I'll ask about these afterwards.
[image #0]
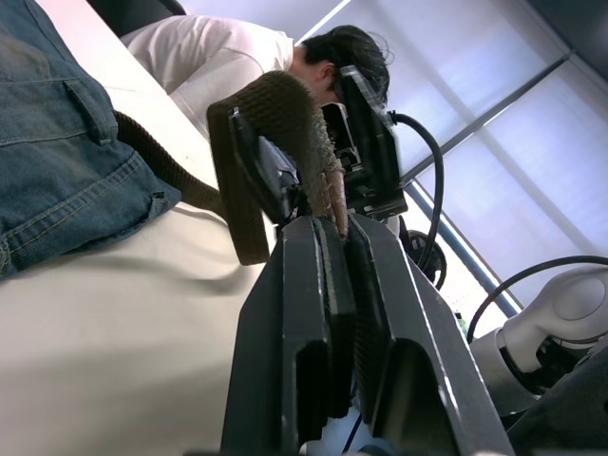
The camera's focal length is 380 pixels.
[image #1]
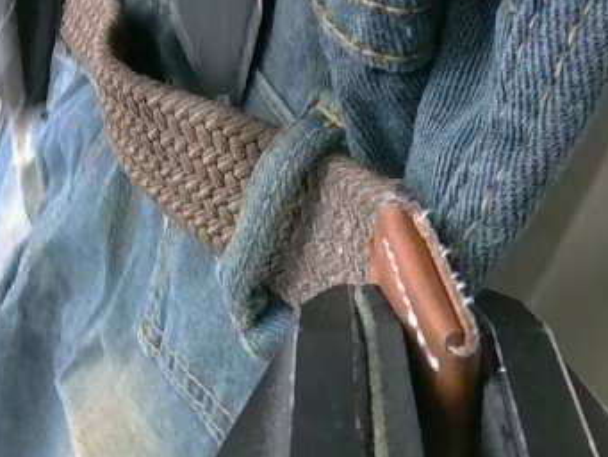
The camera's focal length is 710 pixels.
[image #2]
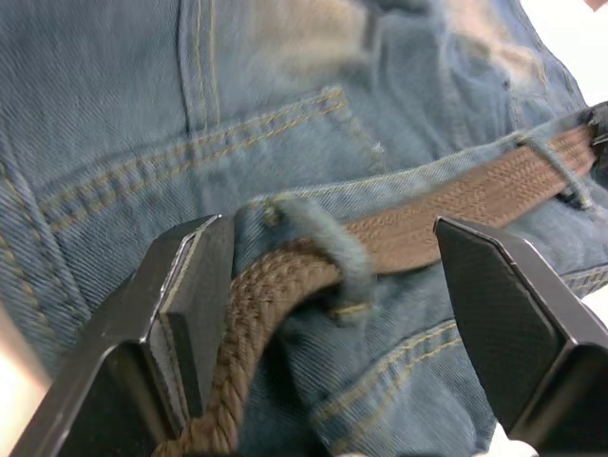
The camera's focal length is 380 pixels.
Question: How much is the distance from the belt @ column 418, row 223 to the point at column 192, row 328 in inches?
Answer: 3.5 inches

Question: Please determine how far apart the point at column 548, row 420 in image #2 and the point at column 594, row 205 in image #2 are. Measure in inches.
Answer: 8.3 inches

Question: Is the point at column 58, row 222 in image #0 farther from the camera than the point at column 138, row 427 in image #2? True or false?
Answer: true

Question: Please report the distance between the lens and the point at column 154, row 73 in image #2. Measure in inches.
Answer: 4.8 inches

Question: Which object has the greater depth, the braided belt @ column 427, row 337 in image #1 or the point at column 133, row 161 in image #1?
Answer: the point at column 133, row 161 in image #1

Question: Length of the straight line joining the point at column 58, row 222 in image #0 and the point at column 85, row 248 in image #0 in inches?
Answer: 1.2 inches

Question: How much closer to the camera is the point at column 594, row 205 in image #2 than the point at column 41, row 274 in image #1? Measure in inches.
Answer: 2.6 inches

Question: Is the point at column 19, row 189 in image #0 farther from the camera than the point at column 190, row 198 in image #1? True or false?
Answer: true

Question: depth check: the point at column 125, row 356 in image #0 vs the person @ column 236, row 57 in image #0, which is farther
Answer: the person @ column 236, row 57 in image #0

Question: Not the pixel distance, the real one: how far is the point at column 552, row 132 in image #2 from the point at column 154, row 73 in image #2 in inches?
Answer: 9.2 inches

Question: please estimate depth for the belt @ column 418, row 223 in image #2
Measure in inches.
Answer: 5.0 inches

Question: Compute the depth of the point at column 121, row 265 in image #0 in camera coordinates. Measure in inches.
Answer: 10.3 inches

